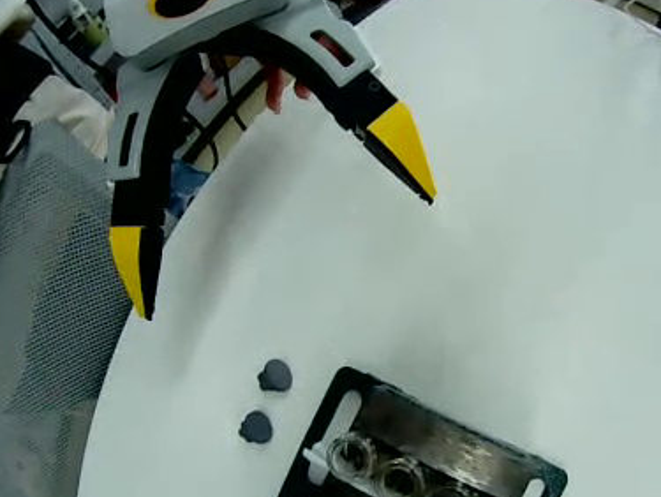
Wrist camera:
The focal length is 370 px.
What is the distance between the camera and the spot at pixel <332, 349>? Answer in a sentence.
The distance from the camera to the spot at pixel <332, 349> is 0.207 m.
What is the distance between the camera and the spot at pixel <397, 113>? Answer in a sentence.
The distance from the camera to the spot at pixel <397, 113> is 0.163 m.
What is the distance between the camera and the spot at pixel <272, 126>? Answer in a sentence.
The distance from the camera to the spot at pixel <272, 126> is 0.307 m.
